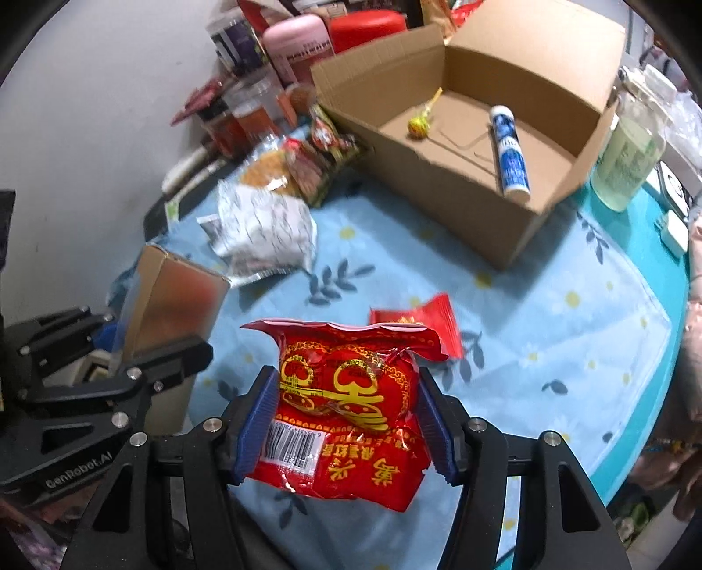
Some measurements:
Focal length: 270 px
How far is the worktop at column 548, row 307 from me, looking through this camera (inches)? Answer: 7.2 in.
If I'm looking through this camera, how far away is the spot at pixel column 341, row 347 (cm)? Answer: 10.8 cm.
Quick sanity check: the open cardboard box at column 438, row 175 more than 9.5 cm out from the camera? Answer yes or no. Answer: Yes.
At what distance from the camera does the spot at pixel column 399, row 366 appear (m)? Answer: 0.103 m.
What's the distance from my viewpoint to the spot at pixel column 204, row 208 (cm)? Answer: 33.6 cm.
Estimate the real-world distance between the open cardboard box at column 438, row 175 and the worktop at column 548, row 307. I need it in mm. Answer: 142 mm.
